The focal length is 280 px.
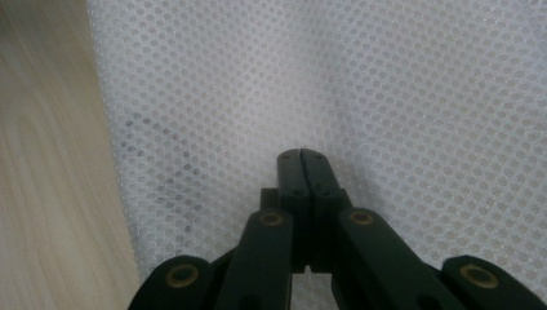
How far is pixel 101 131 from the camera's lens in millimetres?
133

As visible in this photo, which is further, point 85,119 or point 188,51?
point 85,119

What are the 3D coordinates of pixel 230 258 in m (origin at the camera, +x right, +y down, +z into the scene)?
(-0.010, 0.025, 0.067)

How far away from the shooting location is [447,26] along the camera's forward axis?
123 millimetres

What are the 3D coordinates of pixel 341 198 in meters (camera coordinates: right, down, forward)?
(0.019, 0.012, 0.076)

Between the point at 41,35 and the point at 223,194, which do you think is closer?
the point at 223,194

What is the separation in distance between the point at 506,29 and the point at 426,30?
32 mm

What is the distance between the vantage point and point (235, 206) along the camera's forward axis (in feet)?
0.306

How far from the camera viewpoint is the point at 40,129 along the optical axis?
0.137 m

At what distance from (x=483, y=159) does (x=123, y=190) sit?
5.65 inches

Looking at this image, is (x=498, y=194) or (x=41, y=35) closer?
(x=498, y=194)

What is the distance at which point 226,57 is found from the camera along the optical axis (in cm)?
11.8

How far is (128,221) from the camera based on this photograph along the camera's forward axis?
0.117m

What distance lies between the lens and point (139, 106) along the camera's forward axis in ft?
0.336

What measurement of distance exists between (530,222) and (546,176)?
0.062 feet

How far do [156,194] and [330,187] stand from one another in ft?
0.191

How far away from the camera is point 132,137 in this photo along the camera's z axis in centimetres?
10.0
